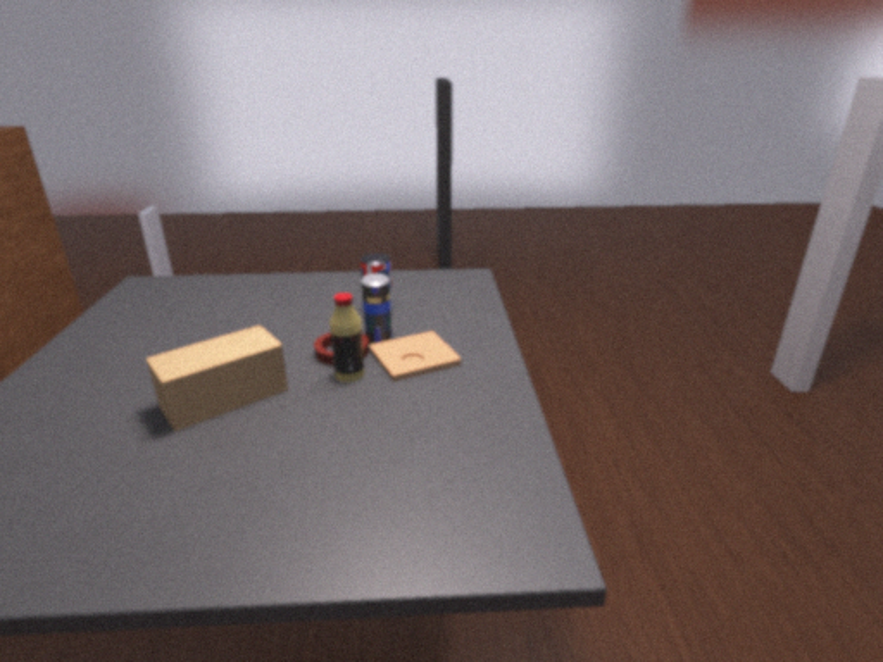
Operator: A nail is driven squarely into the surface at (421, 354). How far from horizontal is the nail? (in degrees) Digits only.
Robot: 85
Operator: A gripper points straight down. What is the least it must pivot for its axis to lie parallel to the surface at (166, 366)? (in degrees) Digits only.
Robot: 89
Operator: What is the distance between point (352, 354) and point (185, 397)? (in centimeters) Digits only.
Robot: 26.9
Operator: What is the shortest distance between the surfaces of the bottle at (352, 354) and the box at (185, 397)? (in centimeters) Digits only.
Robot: 8.4
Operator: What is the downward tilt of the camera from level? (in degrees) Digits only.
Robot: 27
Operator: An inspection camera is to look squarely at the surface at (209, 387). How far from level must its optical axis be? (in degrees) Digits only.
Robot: 0
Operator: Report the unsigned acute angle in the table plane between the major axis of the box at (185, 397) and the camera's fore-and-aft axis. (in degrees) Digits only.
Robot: 52
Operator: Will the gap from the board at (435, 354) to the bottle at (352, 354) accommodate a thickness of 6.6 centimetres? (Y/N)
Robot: N.
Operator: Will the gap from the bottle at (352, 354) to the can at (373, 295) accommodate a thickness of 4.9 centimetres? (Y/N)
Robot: Y.
